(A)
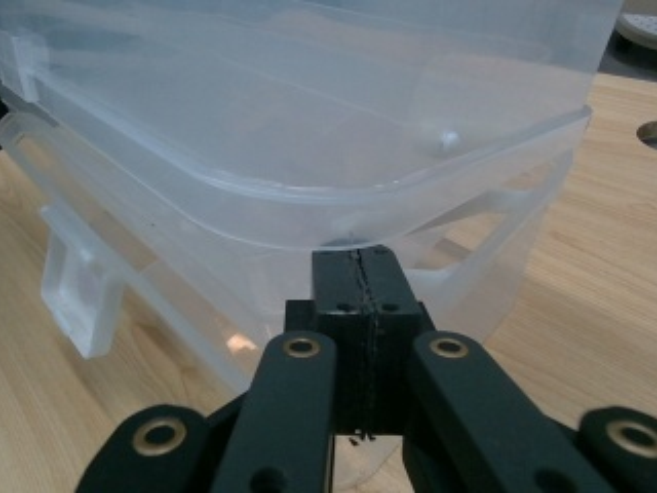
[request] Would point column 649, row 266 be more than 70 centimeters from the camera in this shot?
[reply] Nope.
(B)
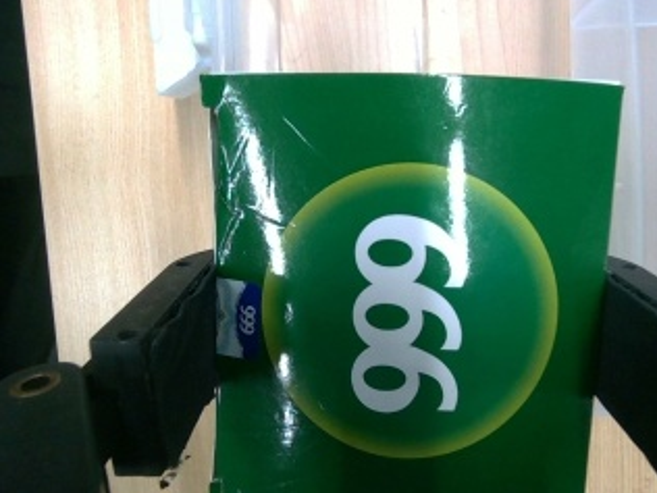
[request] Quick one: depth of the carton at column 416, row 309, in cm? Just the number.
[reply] 8.1
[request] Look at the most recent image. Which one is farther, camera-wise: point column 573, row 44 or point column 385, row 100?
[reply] point column 573, row 44
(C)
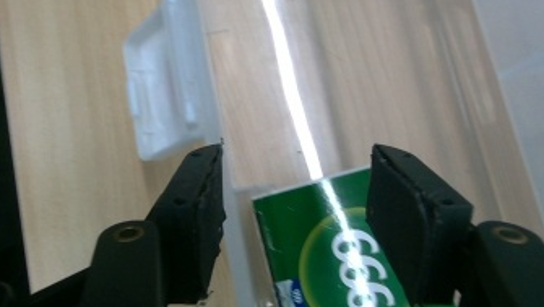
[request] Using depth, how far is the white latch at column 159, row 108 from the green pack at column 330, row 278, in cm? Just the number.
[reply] 11.4
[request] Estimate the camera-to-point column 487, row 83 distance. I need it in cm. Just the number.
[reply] 26.2
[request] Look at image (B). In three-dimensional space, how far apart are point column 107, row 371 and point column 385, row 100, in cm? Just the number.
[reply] 6.0
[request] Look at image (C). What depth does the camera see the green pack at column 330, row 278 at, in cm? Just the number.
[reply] 15.4
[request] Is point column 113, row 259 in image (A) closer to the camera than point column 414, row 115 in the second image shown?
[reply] Nope.
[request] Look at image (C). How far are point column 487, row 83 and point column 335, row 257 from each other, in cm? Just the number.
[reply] 19.6
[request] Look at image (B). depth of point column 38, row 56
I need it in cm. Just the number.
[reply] 25.5
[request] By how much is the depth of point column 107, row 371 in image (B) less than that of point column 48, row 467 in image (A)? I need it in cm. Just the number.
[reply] 16.1
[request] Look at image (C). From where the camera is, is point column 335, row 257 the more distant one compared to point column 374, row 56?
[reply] Nope.
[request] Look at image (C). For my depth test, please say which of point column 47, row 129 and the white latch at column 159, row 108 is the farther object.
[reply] point column 47, row 129
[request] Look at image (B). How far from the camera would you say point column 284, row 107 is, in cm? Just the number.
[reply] 7.9
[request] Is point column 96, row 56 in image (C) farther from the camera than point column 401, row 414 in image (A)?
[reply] Yep.
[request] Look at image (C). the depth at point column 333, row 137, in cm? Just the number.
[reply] 24.6
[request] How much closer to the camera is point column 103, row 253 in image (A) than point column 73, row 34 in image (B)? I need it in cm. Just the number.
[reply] 5.6
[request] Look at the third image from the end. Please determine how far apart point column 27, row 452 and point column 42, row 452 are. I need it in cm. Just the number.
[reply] 0.9
